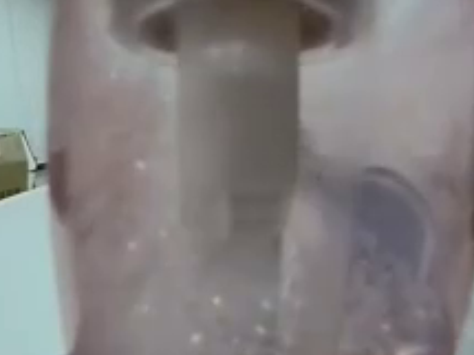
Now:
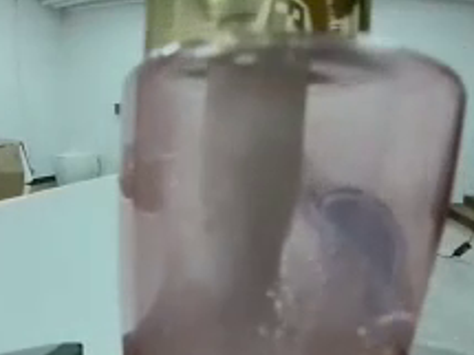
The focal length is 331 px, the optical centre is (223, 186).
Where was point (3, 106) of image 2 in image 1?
[2, 94]
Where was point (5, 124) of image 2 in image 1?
[5, 112]
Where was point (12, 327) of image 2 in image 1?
[32, 317]
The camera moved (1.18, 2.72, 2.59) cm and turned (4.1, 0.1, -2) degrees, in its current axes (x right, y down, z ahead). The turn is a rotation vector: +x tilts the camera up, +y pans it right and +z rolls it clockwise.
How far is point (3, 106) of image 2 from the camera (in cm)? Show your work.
In image 1: (2, 94)
Lens distortion: too large to triangulate
Depth by eye ≈ 340.8 cm
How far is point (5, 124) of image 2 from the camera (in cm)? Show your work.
In image 1: (5, 112)
Lens distortion: too large to triangulate
Depth by eye ≈ 346.3 cm
